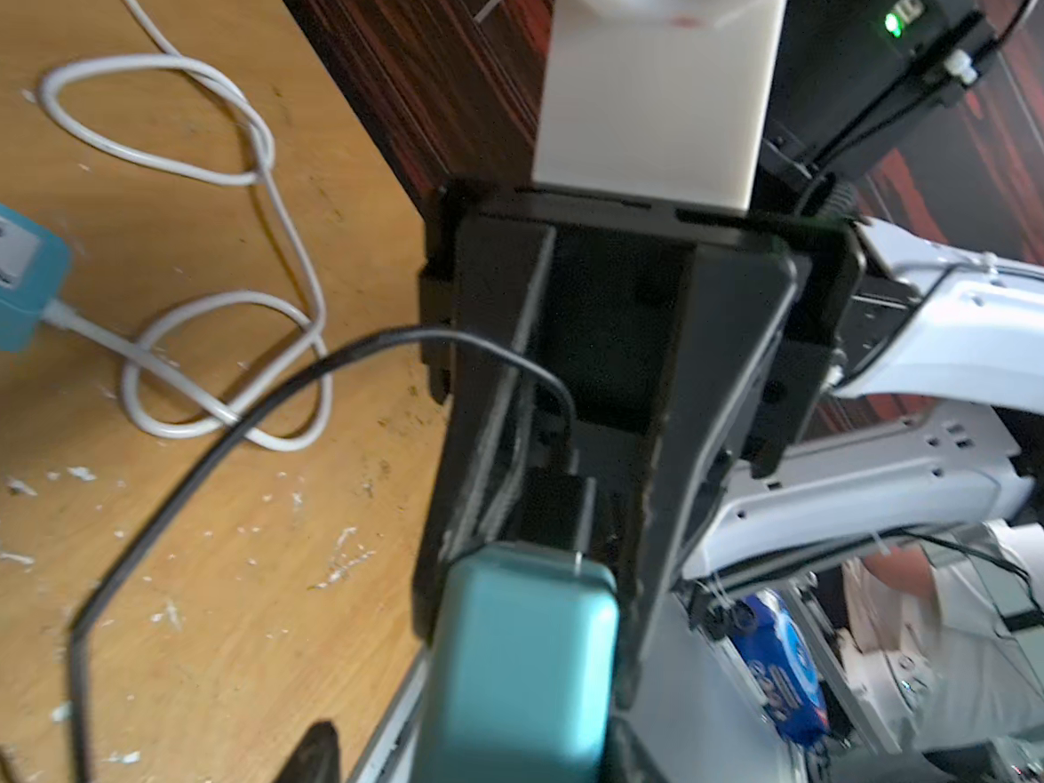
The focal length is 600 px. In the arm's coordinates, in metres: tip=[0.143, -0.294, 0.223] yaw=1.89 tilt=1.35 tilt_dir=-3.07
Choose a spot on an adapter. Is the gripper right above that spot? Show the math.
Adapter: at (514, 727)
Spot straight below the gripper: (457, 746)
Offset right in the picture ≈ -0.009 m (measured in the arm's xy plane; from this camera angle, the point appears right of the landing spot)
Offset up in the picture ≈ -0.003 m
Picture right, in the arm's axes = (cos(yaw), sin(yaw)) = (cos(1.89), sin(1.89)) = (-0.314, 0.949)
Picture up, in the arm's axes = (-sin(yaw), cos(yaw)) = (-0.949, -0.314)
Move = offset right * picture right + offset up * picture up = -0.009 * (-0.314, 0.949) + (-0.003) * (-0.949, -0.314) = (0.006, -0.008) m
Goal = tip + move = (0.143, -0.294) + (0.006, -0.008) = (0.149, -0.302) m
Length of the move = sqrt(0.006^2 + (-0.008)^2) = 0.010 m
Lined up (within 0.02 m)? 0.010 < 0.02, so yes
